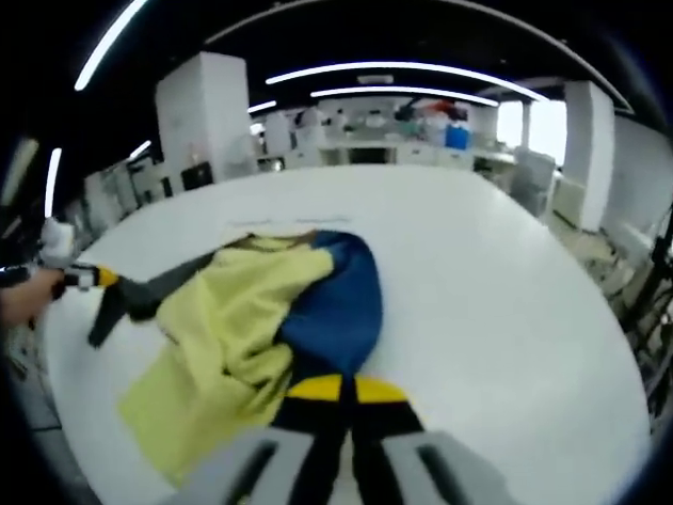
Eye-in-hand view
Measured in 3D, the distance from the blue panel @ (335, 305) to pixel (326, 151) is two hundred fifty-one centimetres.
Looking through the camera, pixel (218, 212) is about fifty-eight centimetres away.
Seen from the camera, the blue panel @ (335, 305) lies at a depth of eighteen centimetres.
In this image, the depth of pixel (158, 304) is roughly twenty-four centimetres.
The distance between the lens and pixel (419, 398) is thirteen centimetres.
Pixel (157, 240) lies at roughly fifty centimetres from the camera.
